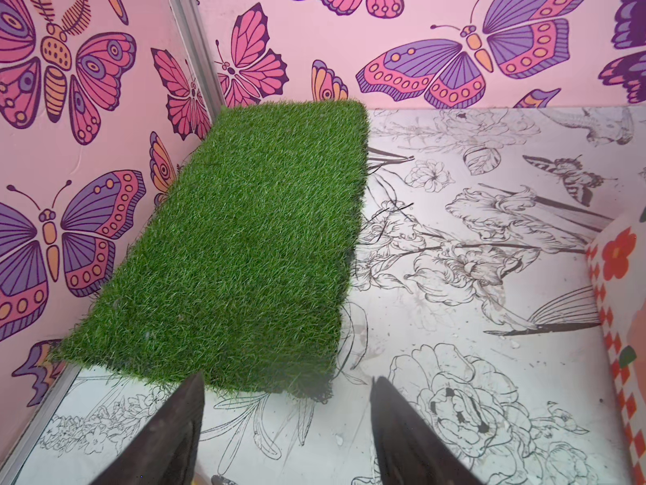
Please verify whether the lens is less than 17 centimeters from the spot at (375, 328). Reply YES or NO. NO.
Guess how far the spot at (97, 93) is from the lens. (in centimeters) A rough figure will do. 31 centimeters.
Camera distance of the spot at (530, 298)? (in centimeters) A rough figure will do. 30 centimeters.
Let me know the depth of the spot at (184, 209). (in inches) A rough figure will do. 15 inches.
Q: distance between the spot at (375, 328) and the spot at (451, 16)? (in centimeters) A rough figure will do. 45 centimeters.
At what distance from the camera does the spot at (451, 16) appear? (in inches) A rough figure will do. 17 inches.
